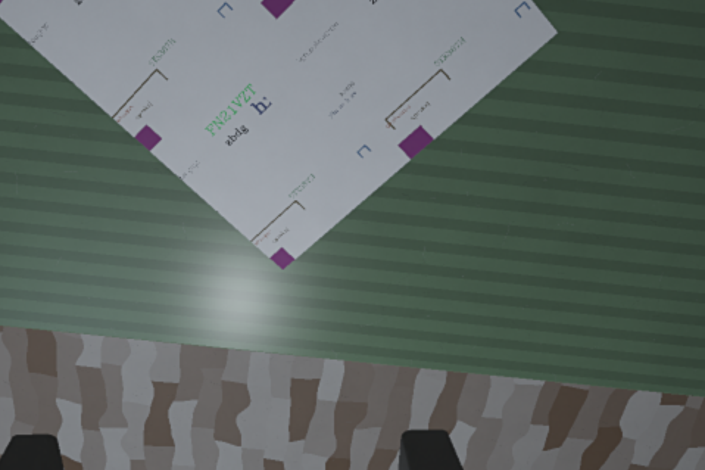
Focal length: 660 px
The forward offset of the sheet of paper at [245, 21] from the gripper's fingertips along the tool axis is twenty-eight centimetres.
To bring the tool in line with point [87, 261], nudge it left.
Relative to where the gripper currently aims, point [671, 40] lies twenty-three centimetres right and three centimetres up.
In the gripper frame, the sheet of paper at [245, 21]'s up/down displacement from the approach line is four centimetres up.
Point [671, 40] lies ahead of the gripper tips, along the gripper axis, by twenty-seven centimetres.
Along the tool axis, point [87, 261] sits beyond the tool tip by twenty-eight centimetres.
